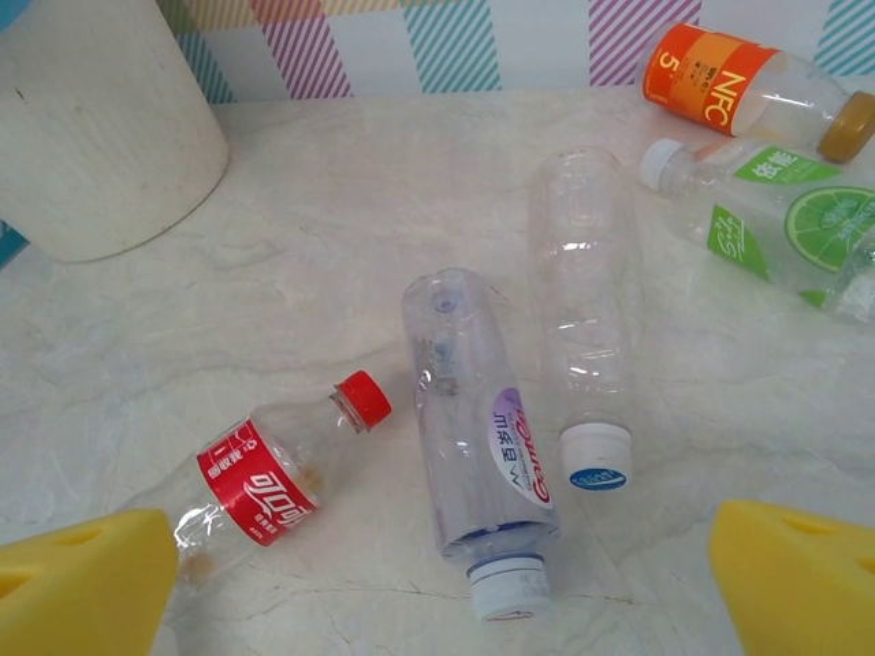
Filling the blank in 'the red-labelled bottle at column 253, row 480 is to the ___ of the green-labelled bottle at column 781, row 219', which word makes it false, right or left? Answer: right
If paint floods the photo upward from the bottom, does the orange-labelled bottle at column 726, row 82 stay clear of it longer than the red-labelled bottle at column 253, row 480? Answer: yes
Setting something down next to the red-labelled bottle at column 253, row 480 but not between the green-labelled bottle at column 781, row 219 and the red-labelled bottle at column 253, row 480, which side of the red-labelled bottle at column 253, row 480 should it go, left or right? Answer: left
